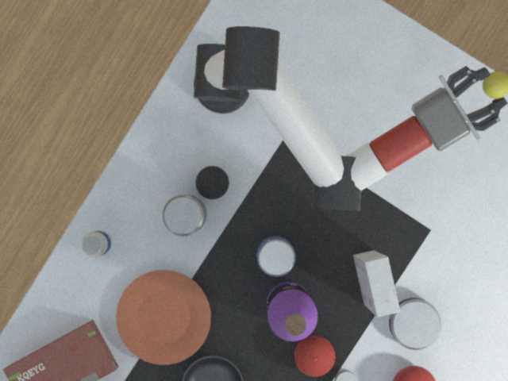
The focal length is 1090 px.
Looking at the ball located at 495,85 and the can located at 415,324, the one further back is the can.
The image puts the surface at 193,379 at a depth of 1.85 m.
Of the box located at 376,282 and the surface at 462,0, the camera is closer to the box located at 376,282.
Comparing how far the surface at 174,46 and the surface at 52,347 are from the camera, the farther is the surface at 174,46.
